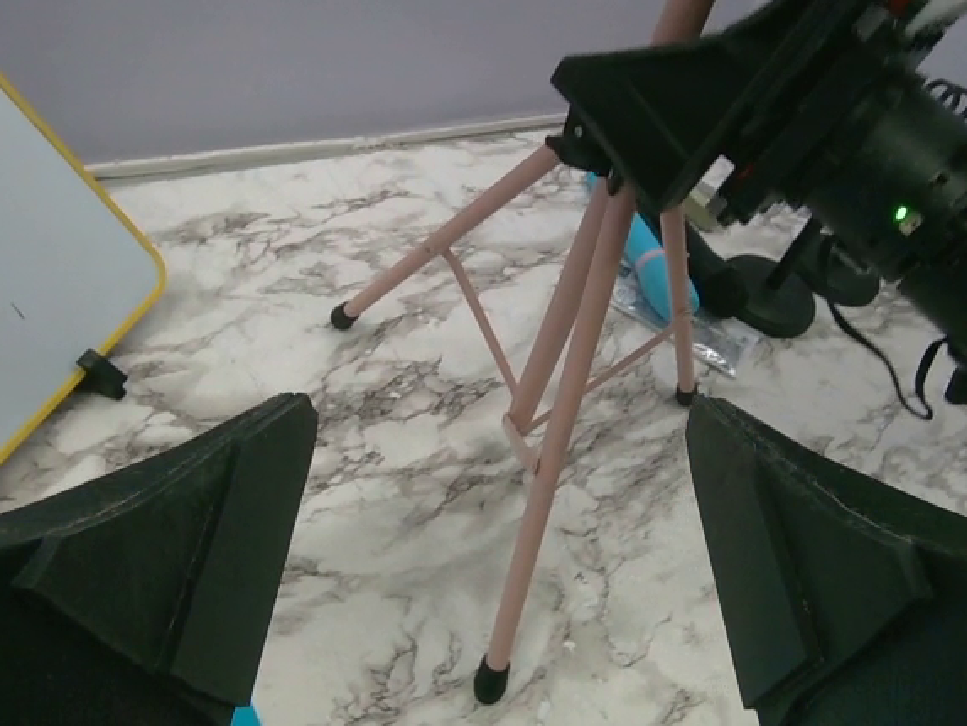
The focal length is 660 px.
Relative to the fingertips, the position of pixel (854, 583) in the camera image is lower.
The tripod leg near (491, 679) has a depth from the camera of 381 millimeters.
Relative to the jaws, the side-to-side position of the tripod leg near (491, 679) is 15 millimeters left.
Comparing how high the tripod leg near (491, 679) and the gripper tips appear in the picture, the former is lower.
